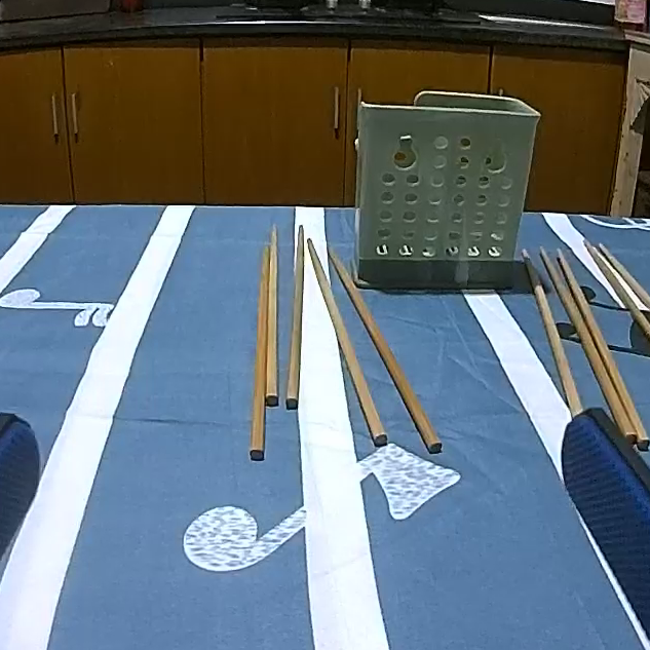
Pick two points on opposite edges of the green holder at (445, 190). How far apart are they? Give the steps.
Physical size: about 13.0 cm
Edges: (356, 189), (526, 192)
Size in pixels = sqrt((526 - 356)^2 + (192 - 189)^2) = 170 px
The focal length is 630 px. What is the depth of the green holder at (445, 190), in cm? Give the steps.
Depth = focal length * physical size / size in pixels = 630 * 13.0 / 170 = 48.2 cm
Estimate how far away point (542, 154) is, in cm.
165.4
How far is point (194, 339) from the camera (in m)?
0.410
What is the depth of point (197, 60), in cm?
154.9
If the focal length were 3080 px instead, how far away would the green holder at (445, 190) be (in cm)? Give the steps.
Depth = focal length * physical size / size in pixels = 3080 * 13.0 / 170 = 235.5 cm
